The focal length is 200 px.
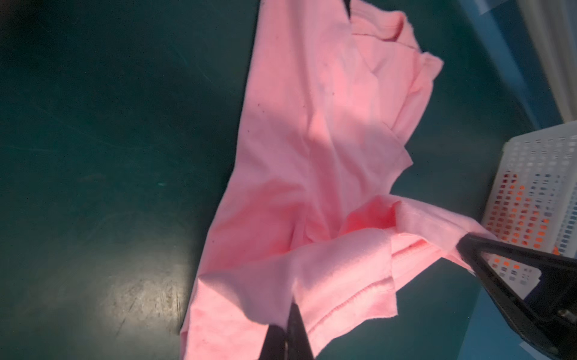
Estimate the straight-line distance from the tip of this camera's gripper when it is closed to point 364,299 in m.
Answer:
0.07

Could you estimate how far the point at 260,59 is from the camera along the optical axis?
7.00 inches

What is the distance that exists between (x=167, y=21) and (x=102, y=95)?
6.7cm

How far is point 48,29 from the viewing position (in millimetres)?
122

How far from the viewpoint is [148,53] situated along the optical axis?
14.4cm

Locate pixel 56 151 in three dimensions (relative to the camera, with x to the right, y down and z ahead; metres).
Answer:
(-0.150, -0.021, 0.131)

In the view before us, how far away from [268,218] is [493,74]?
47.2 cm

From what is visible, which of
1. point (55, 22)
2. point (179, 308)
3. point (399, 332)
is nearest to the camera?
point (55, 22)

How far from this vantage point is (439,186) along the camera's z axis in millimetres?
342

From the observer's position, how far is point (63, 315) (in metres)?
0.15

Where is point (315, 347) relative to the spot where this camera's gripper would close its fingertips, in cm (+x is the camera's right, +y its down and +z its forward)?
(1.9, 4.4, 3.2)

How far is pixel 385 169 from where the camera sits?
259mm

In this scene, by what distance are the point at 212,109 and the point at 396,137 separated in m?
0.22

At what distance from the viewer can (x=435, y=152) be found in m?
0.32

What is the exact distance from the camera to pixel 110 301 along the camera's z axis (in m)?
0.16

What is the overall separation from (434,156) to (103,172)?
0.41 meters

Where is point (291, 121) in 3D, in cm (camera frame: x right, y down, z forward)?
(0.5, -5.8, 19.8)

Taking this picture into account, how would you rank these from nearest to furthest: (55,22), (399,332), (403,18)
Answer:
1. (55,22)
2. (403,18)
3. (399,332)

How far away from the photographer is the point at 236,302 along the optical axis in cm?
9.6

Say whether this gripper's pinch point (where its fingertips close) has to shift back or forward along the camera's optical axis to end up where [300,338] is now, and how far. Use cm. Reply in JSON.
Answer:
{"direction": "back", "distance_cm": 2.4}

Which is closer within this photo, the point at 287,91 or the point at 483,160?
the point at 287,91

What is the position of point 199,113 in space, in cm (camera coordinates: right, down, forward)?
(-7.1, -5.5, 16.5)

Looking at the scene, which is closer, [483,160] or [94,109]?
[94,109]

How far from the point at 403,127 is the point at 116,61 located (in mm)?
297

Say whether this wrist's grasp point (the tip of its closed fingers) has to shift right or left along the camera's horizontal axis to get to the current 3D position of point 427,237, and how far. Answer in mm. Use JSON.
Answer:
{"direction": "right", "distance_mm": 109}

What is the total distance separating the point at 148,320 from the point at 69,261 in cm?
7.5

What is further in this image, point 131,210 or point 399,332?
point 399,332
